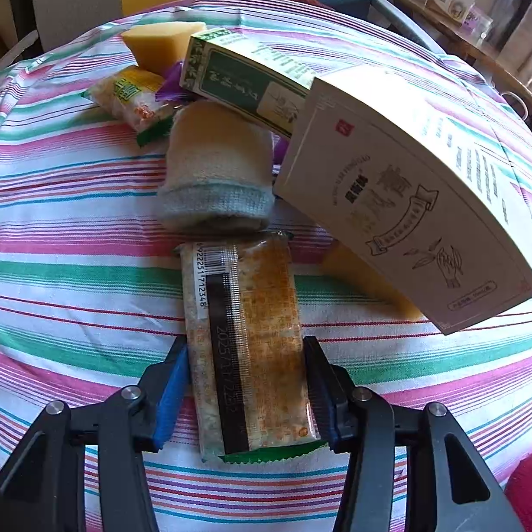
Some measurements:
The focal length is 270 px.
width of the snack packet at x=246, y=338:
4.8 cm.
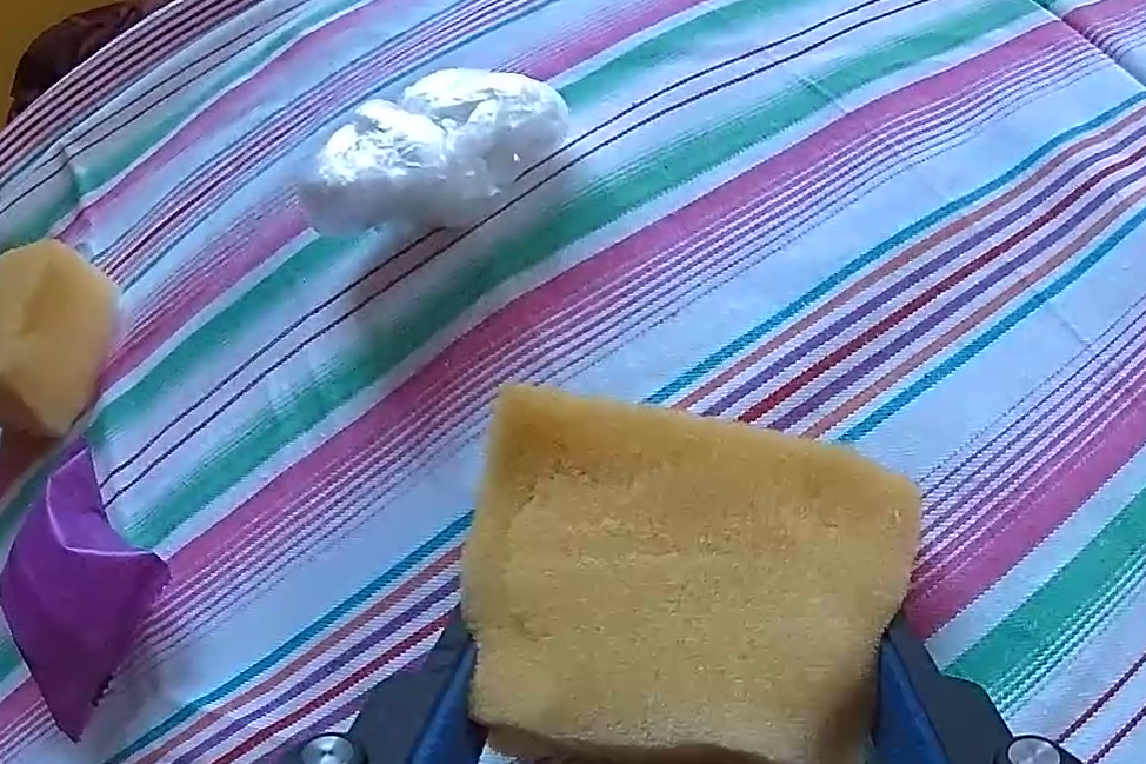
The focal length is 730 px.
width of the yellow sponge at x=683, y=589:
6.6 cm.
